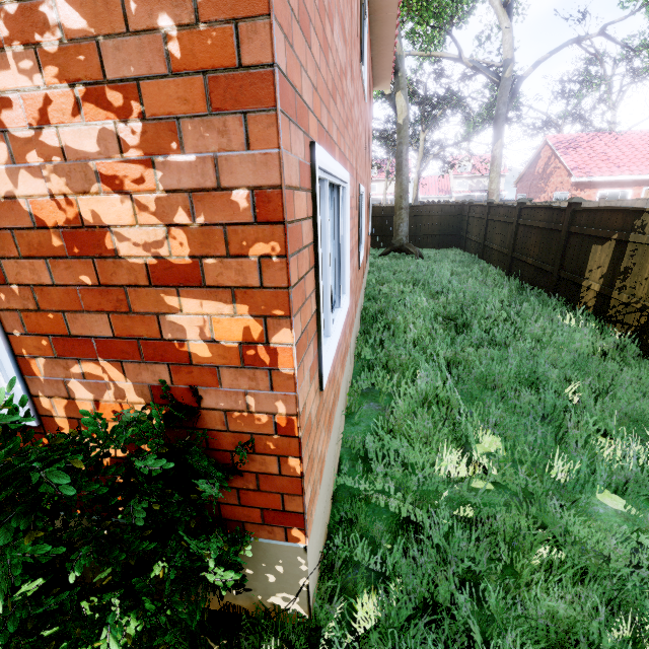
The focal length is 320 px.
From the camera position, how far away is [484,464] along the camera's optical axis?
3.36 m

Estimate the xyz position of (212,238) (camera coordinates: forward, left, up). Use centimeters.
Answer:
(130, 45, 34)

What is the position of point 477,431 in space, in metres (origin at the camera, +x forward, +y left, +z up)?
(3.67, -1.72, -1.21)

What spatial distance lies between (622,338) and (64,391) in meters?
7.46

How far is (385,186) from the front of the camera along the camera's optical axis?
41219 mm

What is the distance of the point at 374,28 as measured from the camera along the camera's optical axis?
25.6ft

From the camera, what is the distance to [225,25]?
1046 mm

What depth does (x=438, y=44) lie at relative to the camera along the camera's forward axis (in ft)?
77.7

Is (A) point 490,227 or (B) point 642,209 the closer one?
(B) point 642,209

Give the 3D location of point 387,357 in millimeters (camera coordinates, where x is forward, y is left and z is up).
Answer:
(5426, -1060, -551)

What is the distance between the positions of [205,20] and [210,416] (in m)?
1.56

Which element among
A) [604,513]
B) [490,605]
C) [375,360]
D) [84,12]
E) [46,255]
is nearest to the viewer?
[84,12]

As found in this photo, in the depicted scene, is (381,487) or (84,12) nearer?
(84,12)

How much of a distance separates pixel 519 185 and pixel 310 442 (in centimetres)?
3647

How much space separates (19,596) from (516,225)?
12.4m

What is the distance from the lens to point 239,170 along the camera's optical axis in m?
1.20

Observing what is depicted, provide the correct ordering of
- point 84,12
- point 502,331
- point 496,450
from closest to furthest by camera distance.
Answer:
point 84,12 → point 496,450 → point 502,331

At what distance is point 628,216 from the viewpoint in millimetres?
5785

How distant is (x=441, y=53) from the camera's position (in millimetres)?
22500

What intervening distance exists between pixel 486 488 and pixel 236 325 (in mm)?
2981

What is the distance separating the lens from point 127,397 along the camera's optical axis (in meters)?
1.67

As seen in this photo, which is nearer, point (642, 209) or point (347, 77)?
point (347, 77)

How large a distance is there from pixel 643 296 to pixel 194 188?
23.5ft
